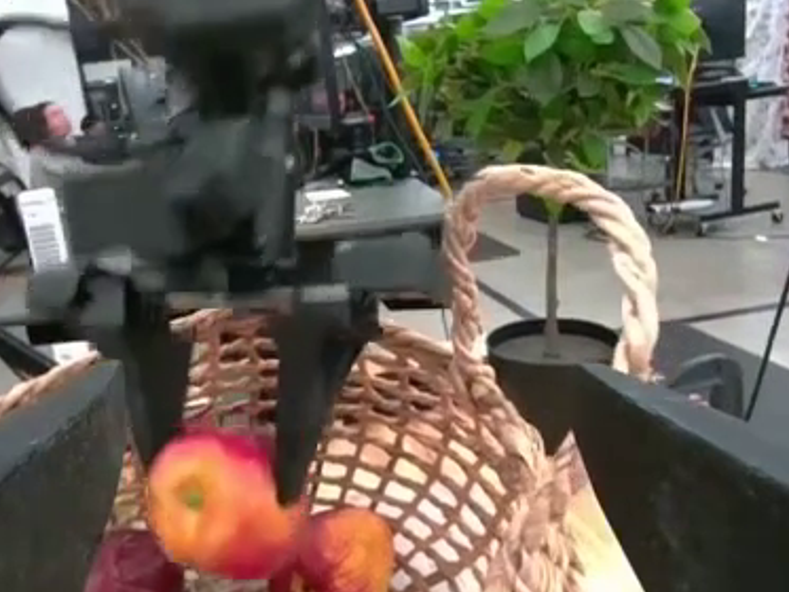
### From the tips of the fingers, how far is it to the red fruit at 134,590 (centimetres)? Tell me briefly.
Looks like 35.8 cm.

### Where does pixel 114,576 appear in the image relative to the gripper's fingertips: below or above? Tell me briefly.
Pixel 114,576 appears below the gripper's fingertips in the image.

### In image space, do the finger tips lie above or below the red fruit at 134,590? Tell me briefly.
The finger tips appear above the red fruit at 134,590 in the picture.

